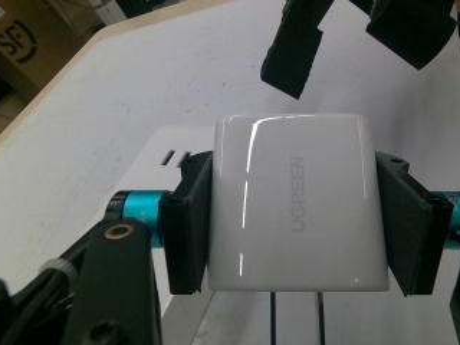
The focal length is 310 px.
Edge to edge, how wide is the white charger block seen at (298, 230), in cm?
4.0 centimetres
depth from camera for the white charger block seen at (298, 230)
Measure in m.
0.073 metres
